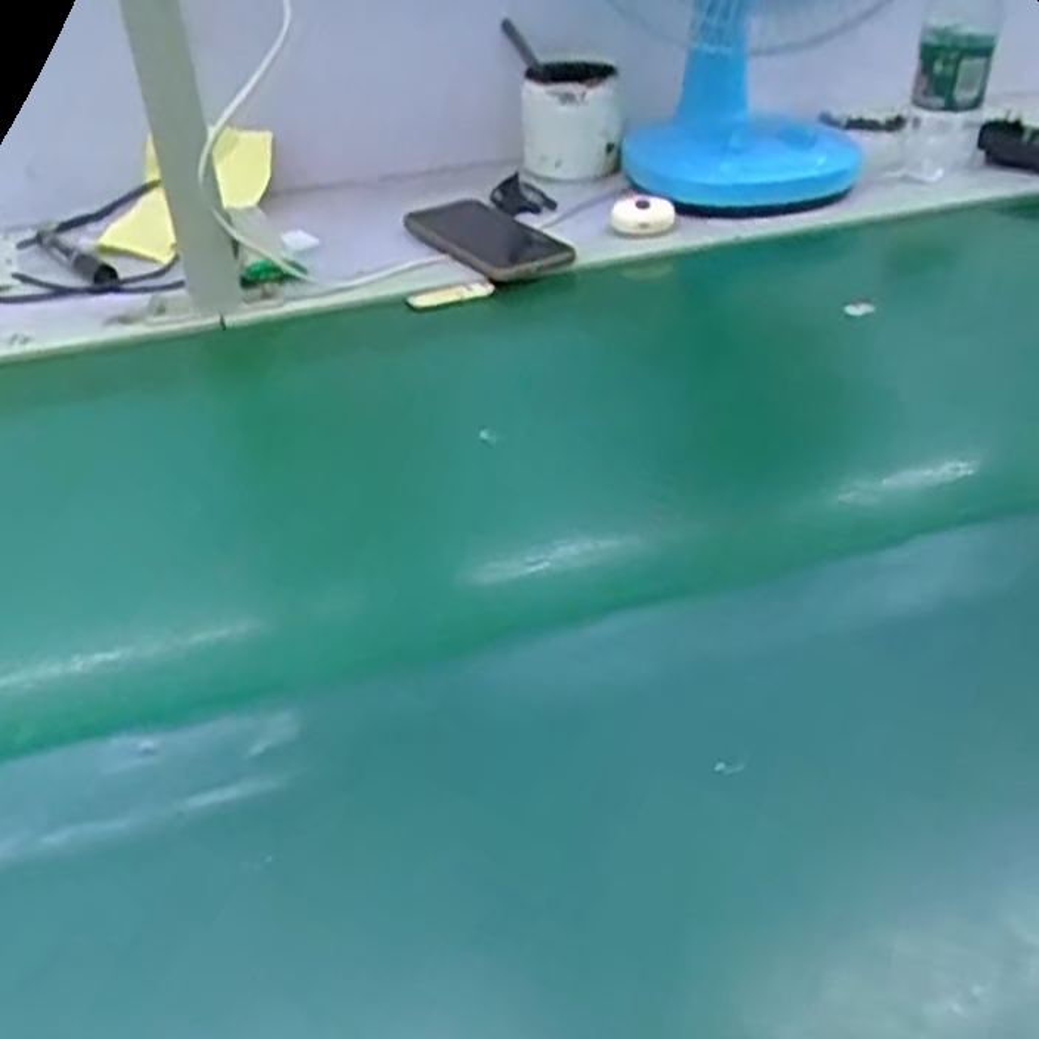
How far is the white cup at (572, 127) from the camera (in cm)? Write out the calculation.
Opposite edges: (571, 58), (571, 182)
Real span ≈ 11.5 cm
Span in the image = 182 − 58 = 124 px
Focal length ≈ 1060 px
Distance = focal length × real span ÷ span in the image = 1060 × 11.5 ÷ 124 = 98.3 cm
